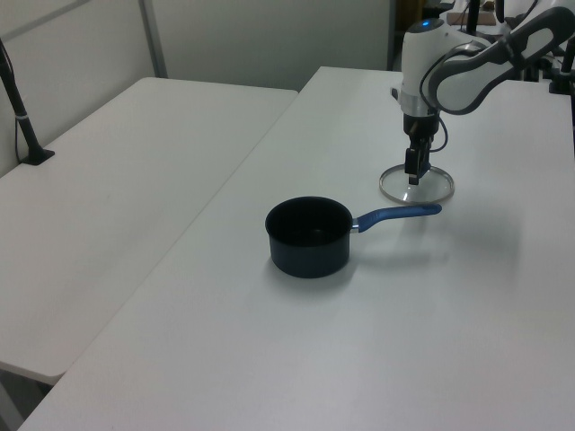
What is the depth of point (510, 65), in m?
0.923
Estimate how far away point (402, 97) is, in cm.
113.9
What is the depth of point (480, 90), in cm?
96.0
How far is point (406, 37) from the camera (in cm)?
105.4
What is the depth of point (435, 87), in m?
0.993
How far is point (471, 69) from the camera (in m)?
0.948
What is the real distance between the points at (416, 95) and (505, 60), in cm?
21.3
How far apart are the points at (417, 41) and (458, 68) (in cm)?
11.8
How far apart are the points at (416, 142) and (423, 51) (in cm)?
20.6
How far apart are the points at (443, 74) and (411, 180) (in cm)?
30.3
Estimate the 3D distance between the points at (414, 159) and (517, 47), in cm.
32.7
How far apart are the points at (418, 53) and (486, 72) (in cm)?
15.4
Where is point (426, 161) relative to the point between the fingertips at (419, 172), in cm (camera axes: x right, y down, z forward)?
2.3, -2.9, 2.4
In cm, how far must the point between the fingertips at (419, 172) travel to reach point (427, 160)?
4.5
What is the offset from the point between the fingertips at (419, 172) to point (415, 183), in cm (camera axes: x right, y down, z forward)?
-1.9, 2.7, -4.4
